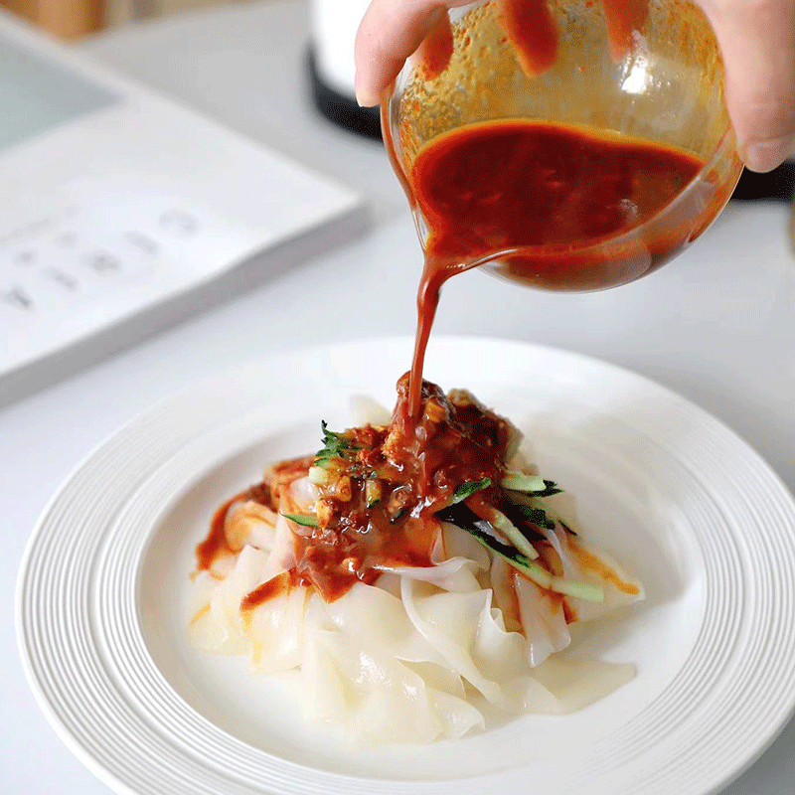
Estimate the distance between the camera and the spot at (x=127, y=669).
The spot at (x=127, y=669) sits about 49.8 cm away.

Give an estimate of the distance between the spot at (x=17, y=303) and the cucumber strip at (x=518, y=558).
Roughly 27.4 cm in a straight line.

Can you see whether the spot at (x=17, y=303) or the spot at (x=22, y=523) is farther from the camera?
That would be the spot at (x=17, y=303).

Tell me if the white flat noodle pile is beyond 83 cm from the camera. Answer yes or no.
no

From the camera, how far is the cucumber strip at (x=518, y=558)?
52.1 cm.

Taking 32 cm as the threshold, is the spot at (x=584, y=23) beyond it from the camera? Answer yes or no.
yes

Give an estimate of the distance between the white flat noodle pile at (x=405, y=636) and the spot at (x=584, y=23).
Around 21.4 cm, point to point.

